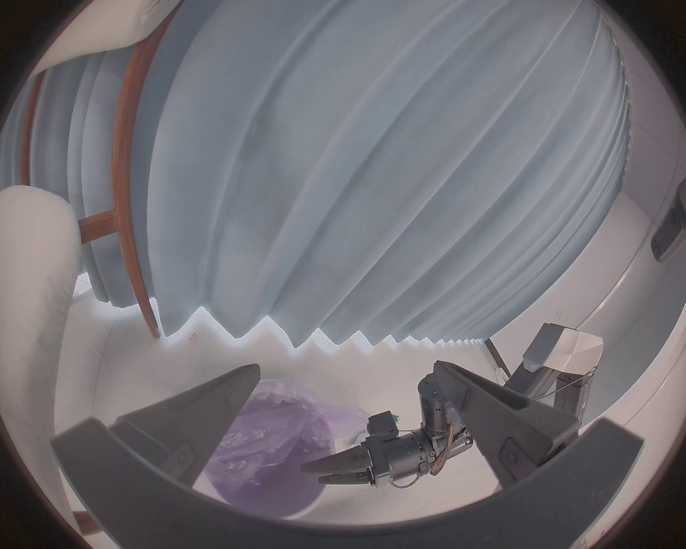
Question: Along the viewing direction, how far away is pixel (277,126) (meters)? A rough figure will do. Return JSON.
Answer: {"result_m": 0.22}

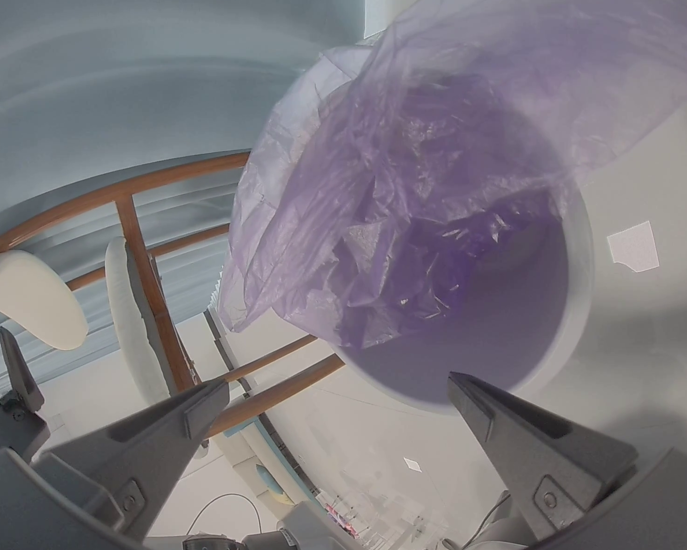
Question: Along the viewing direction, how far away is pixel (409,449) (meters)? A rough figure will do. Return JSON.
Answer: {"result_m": 0.64}

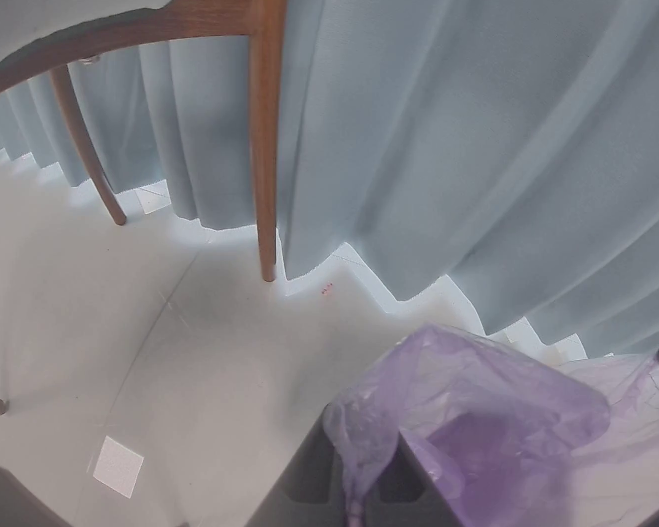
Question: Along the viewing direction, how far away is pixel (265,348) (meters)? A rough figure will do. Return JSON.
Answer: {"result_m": 0.39}

